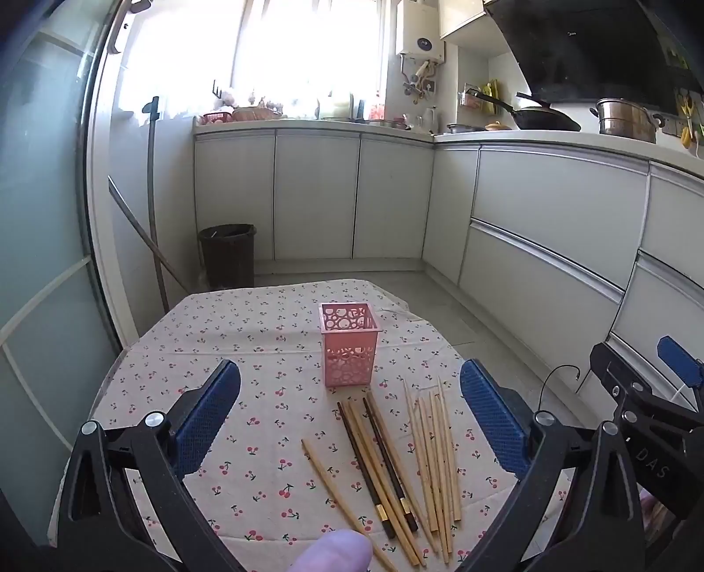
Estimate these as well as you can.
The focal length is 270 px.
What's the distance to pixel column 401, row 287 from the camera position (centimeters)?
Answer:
~134.8 cm
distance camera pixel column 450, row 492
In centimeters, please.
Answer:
~22.0 cm
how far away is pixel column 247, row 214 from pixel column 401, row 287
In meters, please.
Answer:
~0.841 m
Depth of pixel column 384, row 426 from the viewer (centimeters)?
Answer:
~30.8 cm
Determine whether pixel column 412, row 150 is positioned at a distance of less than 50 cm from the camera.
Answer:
No
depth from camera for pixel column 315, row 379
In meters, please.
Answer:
~0.388 m
